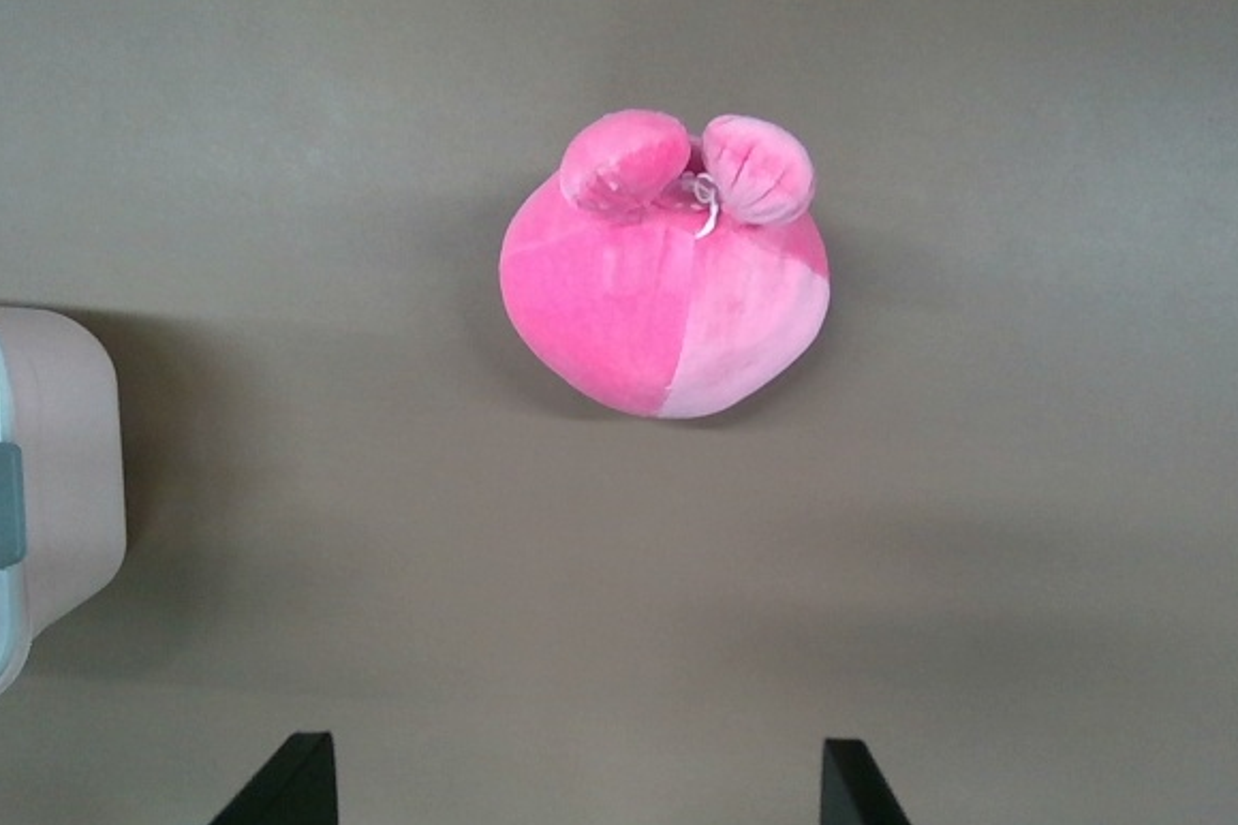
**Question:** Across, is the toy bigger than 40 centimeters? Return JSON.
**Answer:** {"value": false}

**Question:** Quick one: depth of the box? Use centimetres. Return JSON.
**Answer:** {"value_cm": 44}

